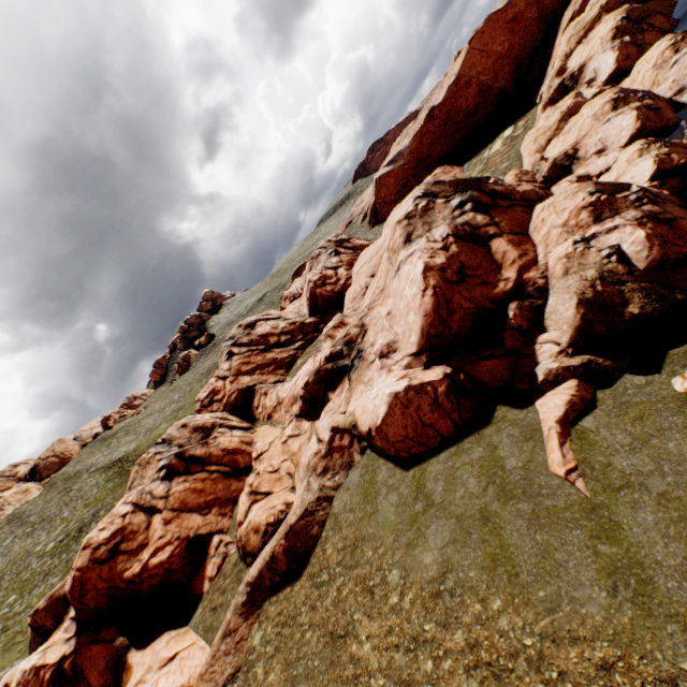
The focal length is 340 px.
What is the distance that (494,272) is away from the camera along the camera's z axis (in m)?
17.0

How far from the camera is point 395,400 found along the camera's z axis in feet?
53.9

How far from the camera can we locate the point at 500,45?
44.6 metres

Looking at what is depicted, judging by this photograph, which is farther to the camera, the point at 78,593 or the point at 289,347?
the point at 289,347

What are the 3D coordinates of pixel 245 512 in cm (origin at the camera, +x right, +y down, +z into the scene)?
(-601, 1034, 2102)

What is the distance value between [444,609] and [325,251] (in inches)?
1579

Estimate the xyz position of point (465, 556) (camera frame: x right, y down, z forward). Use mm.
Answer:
(4018, 7027, 11328)

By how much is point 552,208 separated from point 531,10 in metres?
50.7

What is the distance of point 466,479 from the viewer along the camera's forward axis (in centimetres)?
1316

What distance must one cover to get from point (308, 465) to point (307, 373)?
834 centimetres

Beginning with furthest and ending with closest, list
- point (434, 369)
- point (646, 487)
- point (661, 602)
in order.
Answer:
point (434, 369), point (646, 487), point (661, 602)

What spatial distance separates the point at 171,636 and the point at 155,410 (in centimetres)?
5652

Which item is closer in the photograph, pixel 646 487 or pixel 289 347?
pixel 646 487

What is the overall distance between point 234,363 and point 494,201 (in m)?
29.5

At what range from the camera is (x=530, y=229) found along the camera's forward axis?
17.7 meters

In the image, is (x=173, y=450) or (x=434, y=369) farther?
(x=173, y=450)

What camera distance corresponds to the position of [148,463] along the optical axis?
26.8 metres

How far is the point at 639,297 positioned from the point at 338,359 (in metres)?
17.2

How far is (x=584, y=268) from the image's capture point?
1377cm

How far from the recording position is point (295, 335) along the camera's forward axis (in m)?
38.4

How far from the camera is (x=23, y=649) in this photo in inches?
1094

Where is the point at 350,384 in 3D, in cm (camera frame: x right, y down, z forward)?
(47, 281, 2338)

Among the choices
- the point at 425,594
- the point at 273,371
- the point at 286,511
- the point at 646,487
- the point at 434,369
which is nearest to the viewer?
the point at 646,487
